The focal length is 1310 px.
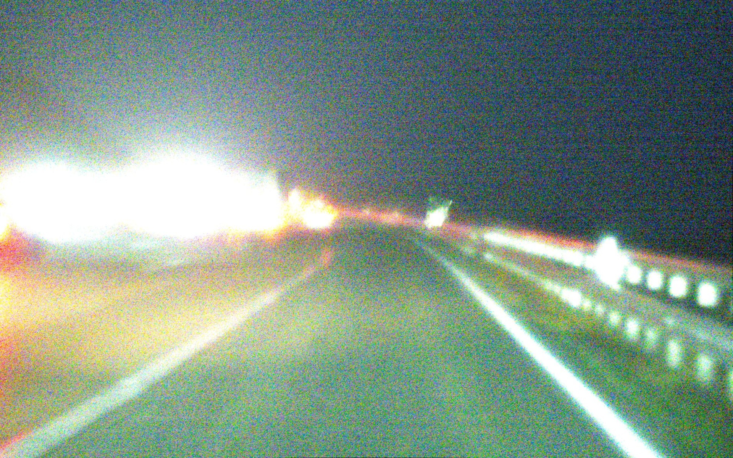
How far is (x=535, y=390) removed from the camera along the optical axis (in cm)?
1131

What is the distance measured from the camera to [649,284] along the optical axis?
16126 mm

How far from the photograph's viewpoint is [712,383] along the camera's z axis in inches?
477

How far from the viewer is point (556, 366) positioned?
43.3ft

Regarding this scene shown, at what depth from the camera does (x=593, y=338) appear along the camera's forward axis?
1686 cm

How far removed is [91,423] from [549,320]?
35.1ft

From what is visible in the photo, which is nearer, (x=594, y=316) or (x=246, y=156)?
(x=594, y=316)

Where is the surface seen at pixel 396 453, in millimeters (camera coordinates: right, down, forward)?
(199, 1419, 8151)

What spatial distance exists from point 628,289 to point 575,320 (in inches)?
89.9

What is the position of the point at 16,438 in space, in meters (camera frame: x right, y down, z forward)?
(-2.23, 1.37, 8.40)

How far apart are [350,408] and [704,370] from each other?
4.02 meters

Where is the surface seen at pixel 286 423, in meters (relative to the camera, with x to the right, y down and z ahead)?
(-0.55, 1.42, 9.37)

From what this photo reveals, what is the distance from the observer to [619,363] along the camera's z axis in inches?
534

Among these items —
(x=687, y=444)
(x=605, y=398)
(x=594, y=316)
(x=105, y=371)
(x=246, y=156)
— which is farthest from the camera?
(x=246, y=156)

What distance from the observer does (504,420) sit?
9712 millimetres

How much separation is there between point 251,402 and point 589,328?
816cm

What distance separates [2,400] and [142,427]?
1.76m

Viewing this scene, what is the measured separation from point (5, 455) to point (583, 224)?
984cm

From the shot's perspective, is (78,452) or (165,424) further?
(165,424)

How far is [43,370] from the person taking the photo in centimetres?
1156

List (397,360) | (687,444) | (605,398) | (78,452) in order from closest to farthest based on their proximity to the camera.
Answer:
(78,452)
(687,444)
(605,398)
(397,360)

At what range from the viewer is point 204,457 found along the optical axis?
793 cm
